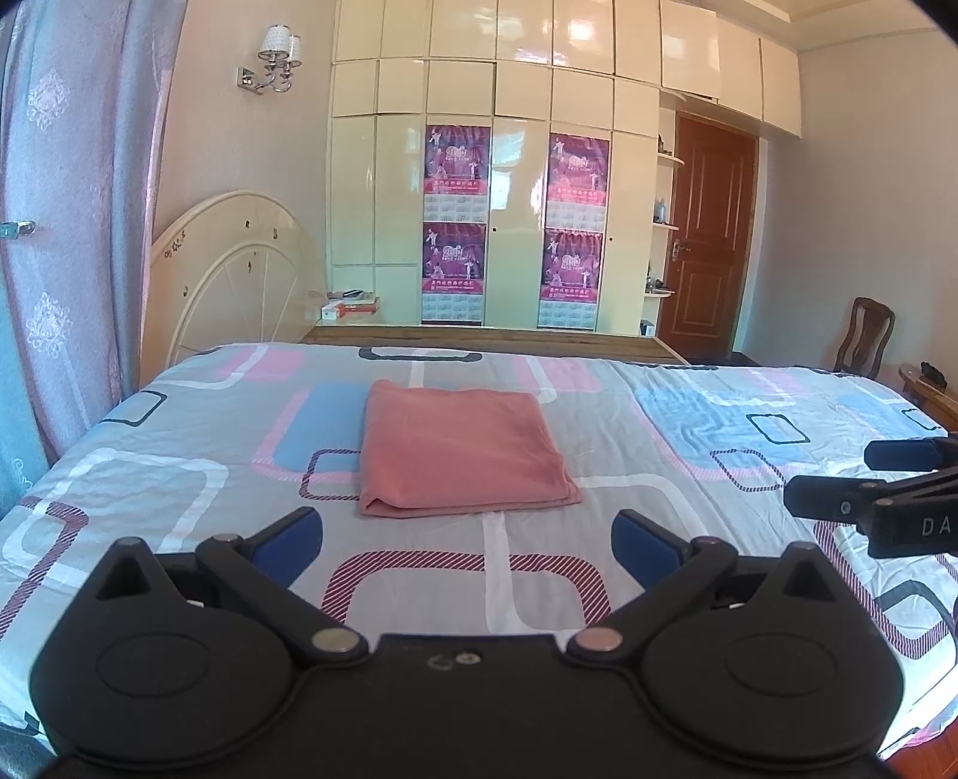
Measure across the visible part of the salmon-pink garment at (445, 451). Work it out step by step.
Actual size ≈ 25.4 cm
Edge pixels: (361, 447), (564, 458)
Size in pixels = √((564 − 361)² + (458 − 447)²) = 203 px
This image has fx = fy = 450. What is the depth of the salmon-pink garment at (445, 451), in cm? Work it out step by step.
Distance = focal length × actual size / size in pixels = 450 × 25.4 / 203 = 56.3 cm
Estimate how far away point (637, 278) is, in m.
2.73
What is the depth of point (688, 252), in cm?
307.0
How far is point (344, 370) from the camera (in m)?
0.80
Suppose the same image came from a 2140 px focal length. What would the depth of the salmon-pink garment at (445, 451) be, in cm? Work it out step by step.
Distance = focal length × actual size / size in pixels = 2140 × 25.4 / 203 = 267.8 cm
